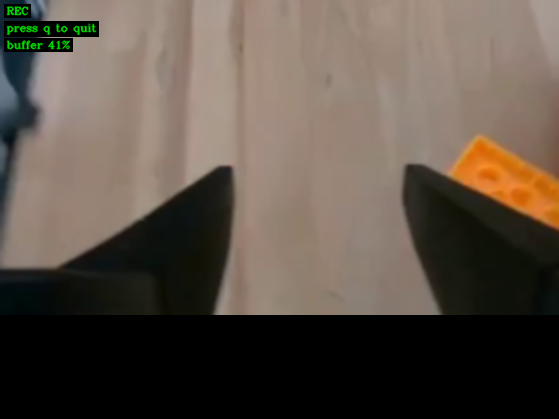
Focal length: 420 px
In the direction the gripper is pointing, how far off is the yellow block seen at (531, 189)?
Depth-wise, along the approach, the yellow block seen at (531, 189) lies in front of the fingers by 7.5 cm.
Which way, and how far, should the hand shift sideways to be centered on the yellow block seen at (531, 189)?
To be in line with the yellow block seen at (531, 189), the fingertips should slide 10.9 cm right.
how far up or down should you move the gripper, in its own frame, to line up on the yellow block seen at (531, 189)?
To line the gripper up with the yellow block seen at (531, 189) in its own frame, it must move 4.9 cm down.
